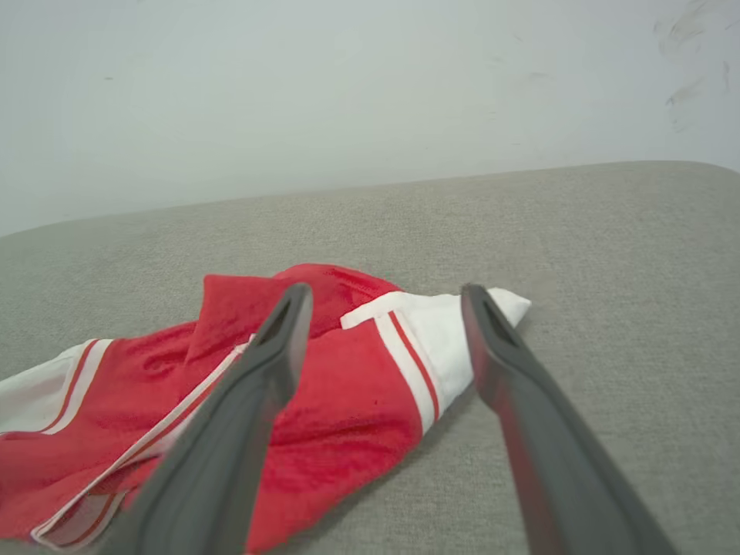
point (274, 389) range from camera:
8.1 cm.
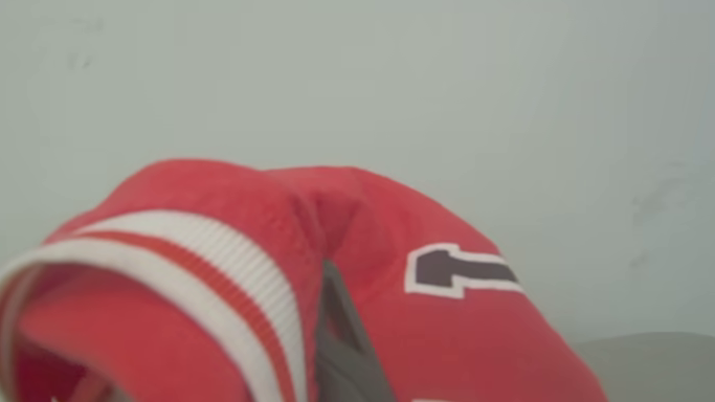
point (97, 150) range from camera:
44.7 cm.
